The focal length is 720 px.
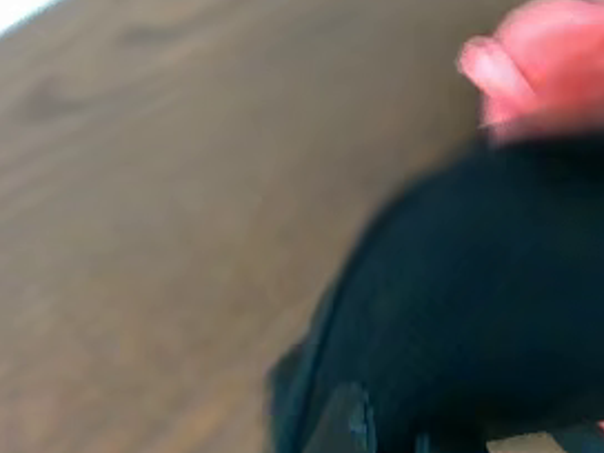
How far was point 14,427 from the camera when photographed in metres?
0.412

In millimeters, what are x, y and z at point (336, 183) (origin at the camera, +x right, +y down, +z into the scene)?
(20, -24, 389)

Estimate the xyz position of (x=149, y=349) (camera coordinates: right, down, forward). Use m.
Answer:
(-0.078, 0.064, 0.397)

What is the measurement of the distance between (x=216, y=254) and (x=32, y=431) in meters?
0.132

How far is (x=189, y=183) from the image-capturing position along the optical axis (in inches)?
16.66

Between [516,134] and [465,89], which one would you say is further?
[465,89]

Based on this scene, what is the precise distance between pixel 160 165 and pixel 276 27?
10.8 centimetres

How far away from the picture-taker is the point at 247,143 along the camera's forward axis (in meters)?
0.419

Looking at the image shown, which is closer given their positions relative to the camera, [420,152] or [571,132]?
[571,132]

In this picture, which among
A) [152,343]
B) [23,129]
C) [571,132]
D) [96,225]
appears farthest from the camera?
[23,129]

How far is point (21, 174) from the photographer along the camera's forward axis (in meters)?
0.471

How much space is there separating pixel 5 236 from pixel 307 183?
7.55 inches

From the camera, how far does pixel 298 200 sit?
39.3cm

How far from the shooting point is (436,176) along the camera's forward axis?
355 millimetres

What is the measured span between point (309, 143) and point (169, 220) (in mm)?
90

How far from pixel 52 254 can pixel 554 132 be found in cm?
29.2

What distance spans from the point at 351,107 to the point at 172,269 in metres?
0.133

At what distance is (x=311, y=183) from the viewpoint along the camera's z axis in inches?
15.52

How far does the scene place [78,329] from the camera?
41.7 cm

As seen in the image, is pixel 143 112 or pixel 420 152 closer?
pixel 420 152

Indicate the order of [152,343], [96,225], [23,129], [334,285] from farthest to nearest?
[23,129] → [96,225] → [152,343] → [334,285]

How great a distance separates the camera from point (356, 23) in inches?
16.47

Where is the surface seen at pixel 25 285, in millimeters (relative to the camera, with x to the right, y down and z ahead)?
(-156, 33, 440)
